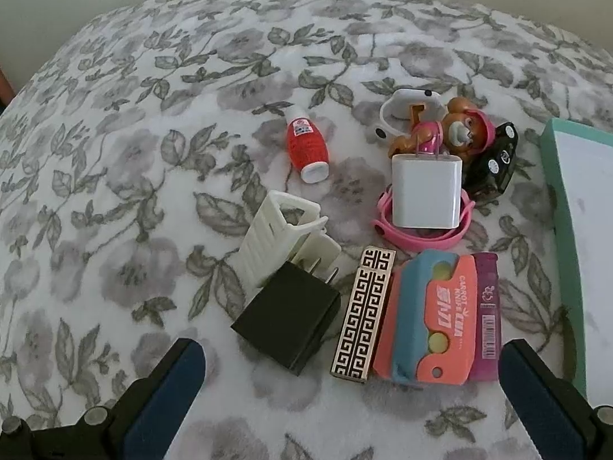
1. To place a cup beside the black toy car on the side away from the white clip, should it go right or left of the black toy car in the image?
right
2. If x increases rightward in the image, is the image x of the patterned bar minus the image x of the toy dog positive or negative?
negative
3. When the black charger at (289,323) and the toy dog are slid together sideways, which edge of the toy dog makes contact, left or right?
left
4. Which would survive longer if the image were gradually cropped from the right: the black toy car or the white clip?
the white clip
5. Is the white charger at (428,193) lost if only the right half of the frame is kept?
no
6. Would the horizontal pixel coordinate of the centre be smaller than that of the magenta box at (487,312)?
yes
